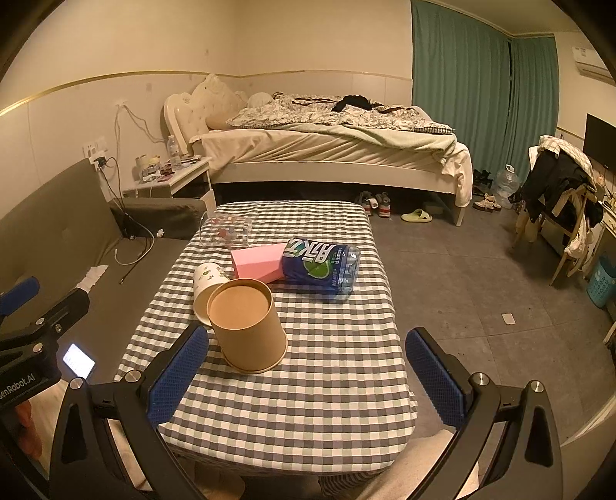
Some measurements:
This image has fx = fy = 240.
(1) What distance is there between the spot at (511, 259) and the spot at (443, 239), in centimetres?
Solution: 58 centimetres
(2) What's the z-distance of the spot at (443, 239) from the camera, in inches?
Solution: 55 inches
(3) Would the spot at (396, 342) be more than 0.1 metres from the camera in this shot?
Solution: yes
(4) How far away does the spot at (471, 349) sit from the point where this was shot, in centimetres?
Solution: 76 centimetres
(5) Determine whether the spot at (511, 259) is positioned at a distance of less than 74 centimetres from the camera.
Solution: no
